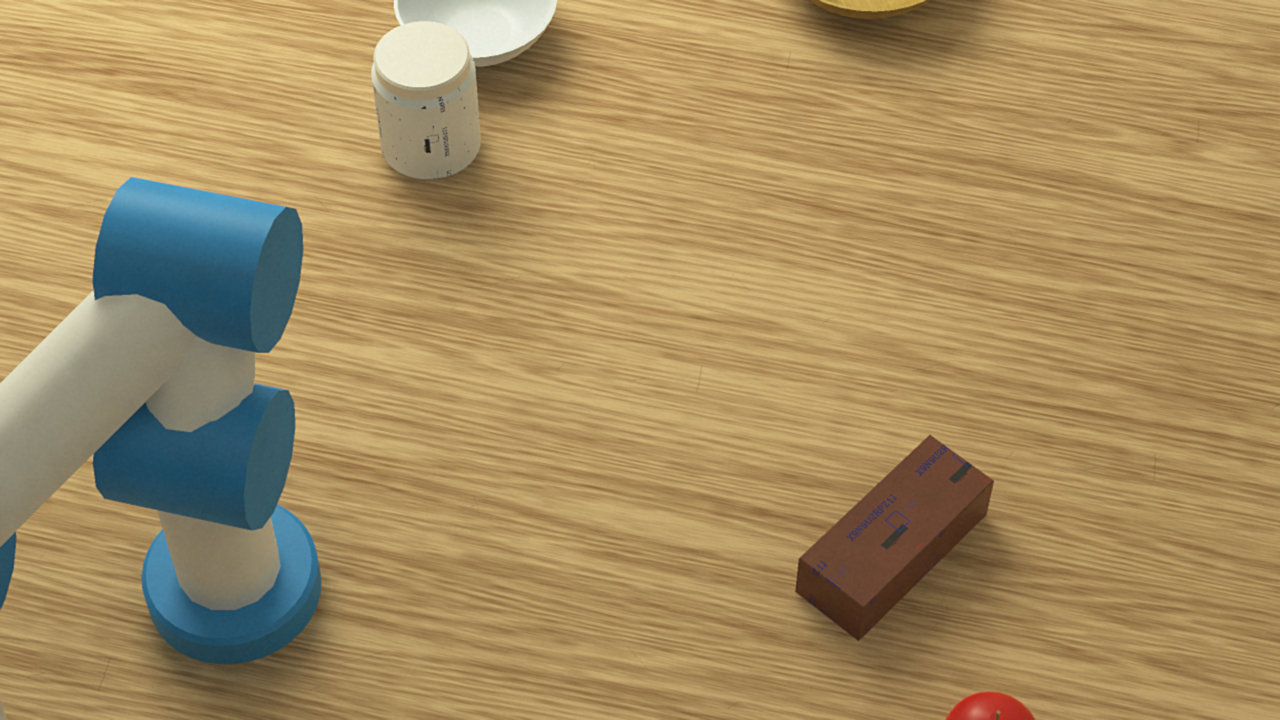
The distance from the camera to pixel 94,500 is 1.76m.
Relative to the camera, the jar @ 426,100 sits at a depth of 1.88m.
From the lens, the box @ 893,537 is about 1.69m away.
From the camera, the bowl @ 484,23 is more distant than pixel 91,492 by 0.30m.
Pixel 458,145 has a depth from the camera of 1.93m.
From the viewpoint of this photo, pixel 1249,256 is 1.91m away.
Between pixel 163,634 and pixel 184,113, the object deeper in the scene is pixel 184,113.
